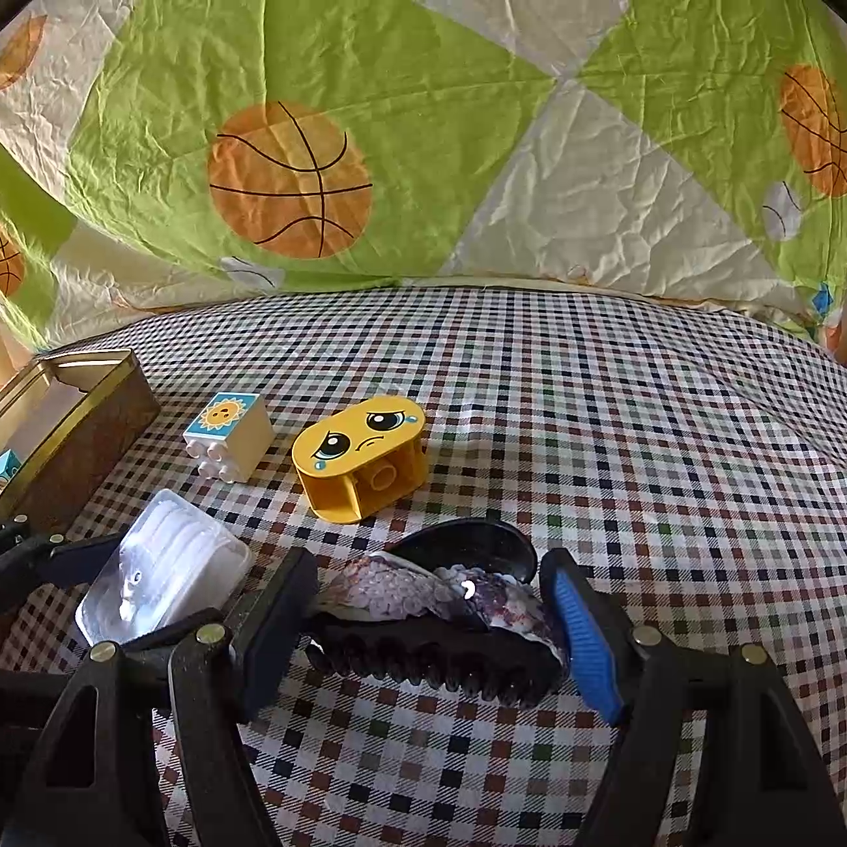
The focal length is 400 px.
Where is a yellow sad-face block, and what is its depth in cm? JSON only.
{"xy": [369, 430], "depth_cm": 17.2}
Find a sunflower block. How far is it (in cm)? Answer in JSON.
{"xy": [231, 433], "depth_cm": 17.9}
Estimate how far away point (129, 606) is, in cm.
11.8
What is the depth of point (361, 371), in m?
0.267
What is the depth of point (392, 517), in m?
0.176
